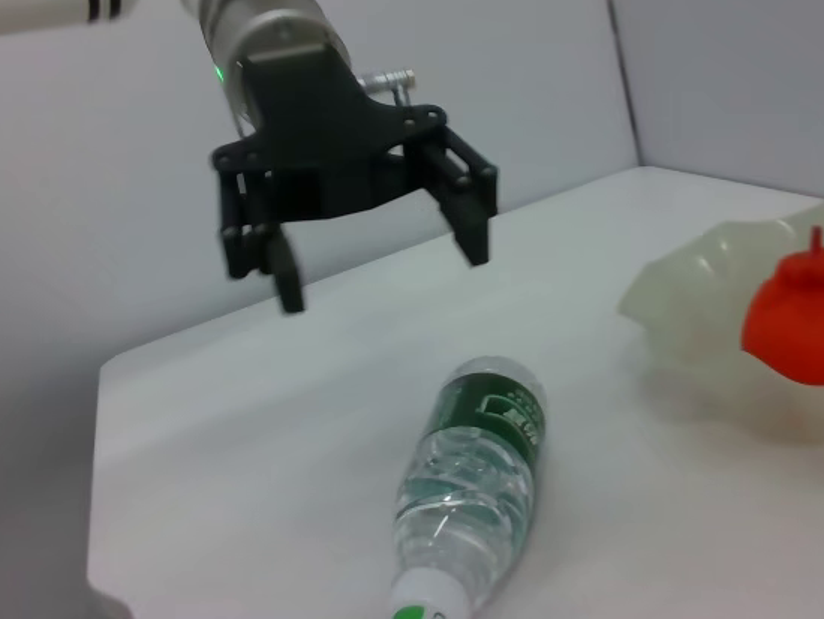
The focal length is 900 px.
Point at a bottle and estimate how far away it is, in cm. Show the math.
Pixel: (466, 492)
Endpoints: (403, 481), (532, 501)
Size in pixels = sqrt((532 - 403)^2 + (501 - 481)^2) = 131 px
Real size ≈ 6.0 cm
Distance from the camera = focal length * real size / size in pixels = 900 * 6.0 / 131 = 41.2 cm
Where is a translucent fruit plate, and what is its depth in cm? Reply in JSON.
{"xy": [689, 300], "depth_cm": 54.5}
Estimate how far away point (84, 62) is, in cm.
83.4
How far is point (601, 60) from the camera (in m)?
0.982
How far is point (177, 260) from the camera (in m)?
0.903
